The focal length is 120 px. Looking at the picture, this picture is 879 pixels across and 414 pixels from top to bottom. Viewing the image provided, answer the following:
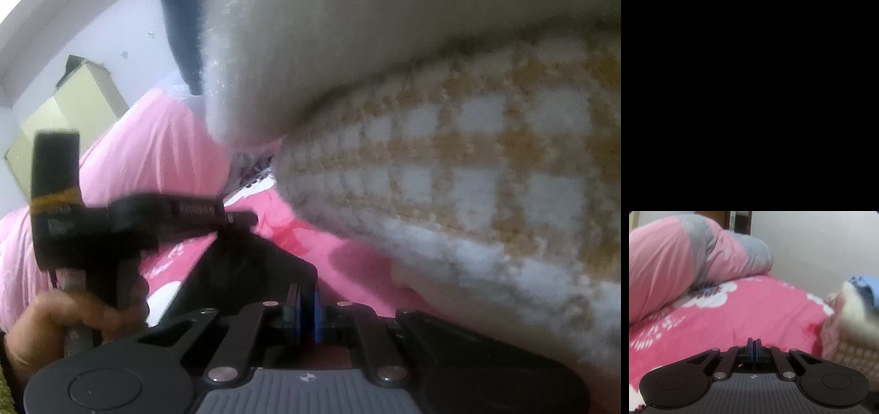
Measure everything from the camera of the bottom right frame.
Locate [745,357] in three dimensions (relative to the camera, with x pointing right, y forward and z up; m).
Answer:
(-0.008, 0.095, -0.038)

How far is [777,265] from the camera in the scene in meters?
1.29

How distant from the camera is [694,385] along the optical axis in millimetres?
48

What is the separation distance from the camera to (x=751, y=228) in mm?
1357

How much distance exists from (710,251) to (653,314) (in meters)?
0.25

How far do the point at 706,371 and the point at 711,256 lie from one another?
1.165 feet

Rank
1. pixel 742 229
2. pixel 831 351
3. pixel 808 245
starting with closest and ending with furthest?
pixel 831 351 < pixel 808 245 < pixel 742 229

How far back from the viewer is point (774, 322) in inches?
9.58

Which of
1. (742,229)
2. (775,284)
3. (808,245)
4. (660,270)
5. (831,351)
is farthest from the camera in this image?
(742,229)

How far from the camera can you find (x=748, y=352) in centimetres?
10.0

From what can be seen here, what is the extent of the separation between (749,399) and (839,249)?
1.15 meters

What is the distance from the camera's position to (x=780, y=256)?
1201mm

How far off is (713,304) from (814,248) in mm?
1068

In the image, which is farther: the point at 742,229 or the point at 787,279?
the point at 742,229

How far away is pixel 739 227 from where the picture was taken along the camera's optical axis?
1.64 m

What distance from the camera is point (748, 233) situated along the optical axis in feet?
4.68

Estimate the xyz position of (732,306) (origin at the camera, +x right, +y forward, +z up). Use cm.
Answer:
(-5.6, 28.5, 1.7)

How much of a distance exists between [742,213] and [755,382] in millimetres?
2274

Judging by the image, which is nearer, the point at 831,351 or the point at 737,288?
the point at 831,351

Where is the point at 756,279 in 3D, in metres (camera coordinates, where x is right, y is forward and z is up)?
(0.005, 0.461, 0.135)

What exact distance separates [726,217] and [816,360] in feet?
8.05

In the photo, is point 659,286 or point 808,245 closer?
point 659,286

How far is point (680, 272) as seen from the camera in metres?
0.23
